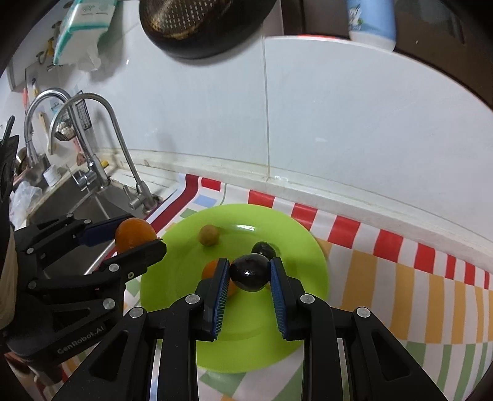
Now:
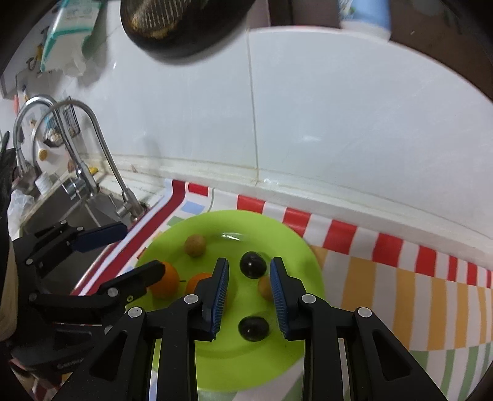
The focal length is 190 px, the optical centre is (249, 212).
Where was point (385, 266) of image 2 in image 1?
[385, 261]
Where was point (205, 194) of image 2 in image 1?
[218, 189]
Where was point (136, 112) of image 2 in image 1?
[152, 108]
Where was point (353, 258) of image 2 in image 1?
[356, 251]
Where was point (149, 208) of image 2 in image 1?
[162, 201]
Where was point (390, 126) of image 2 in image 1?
[392, 130]
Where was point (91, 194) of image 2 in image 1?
[102, 187]
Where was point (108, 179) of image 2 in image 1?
[119, 173]
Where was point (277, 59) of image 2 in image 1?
[290, 66]
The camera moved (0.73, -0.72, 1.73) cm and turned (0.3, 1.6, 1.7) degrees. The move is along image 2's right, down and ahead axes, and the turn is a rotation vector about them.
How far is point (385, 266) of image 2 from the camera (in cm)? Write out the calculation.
Same point in image 1: (385, 261)
Lens distortion: too large to triangulate
Estimated depth: about 19.2 cm
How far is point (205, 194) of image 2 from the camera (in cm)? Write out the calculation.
Same point in image 1: (218, 189)
Lens distortion: small
With the camera's turn undone = (218, 189) rotated by (-0.3, -1.6, -1.7) degrees = (212, 191)
Shift in x = 212 - 205 = 7 px, too small to triangulate
Estimated depth: about 30.2 cm
